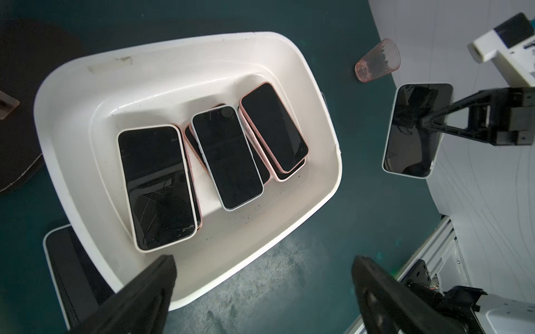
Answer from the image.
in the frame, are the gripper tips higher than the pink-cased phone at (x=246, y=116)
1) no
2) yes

1

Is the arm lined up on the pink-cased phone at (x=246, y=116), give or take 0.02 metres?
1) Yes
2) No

2

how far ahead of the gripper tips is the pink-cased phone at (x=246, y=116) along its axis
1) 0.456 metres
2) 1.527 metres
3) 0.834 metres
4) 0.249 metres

4

